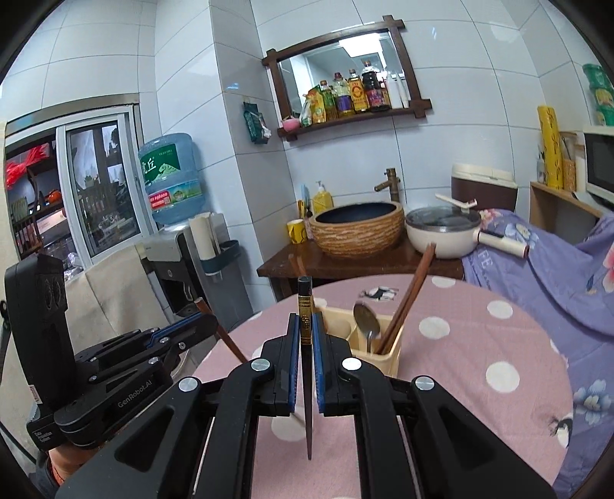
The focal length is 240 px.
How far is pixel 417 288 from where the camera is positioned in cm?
25.1

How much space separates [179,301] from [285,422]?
94.3cm

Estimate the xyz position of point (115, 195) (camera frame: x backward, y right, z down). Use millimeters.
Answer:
(-839, -935, -306)

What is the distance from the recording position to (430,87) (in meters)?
0.752

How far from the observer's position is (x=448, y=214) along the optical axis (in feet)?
2.276

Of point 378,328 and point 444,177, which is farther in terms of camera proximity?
point 444,177

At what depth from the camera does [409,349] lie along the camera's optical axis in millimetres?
403

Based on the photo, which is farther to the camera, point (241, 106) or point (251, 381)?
point (241, 106)

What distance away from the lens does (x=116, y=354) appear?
12.8 centimetres

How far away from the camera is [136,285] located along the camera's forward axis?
2.980ft

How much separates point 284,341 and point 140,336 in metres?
0.151

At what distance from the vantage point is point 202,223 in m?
0.805

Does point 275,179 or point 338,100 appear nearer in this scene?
point 338,100

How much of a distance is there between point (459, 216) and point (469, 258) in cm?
14.2

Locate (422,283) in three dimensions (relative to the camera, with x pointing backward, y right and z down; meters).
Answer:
(-0.250, 0.134, 0.029)

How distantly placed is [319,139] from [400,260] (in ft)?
2.440

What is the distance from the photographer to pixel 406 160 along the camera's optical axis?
966mm

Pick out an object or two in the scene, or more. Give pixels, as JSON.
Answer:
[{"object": "black gold-banded chopstick", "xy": [306, 346]}]
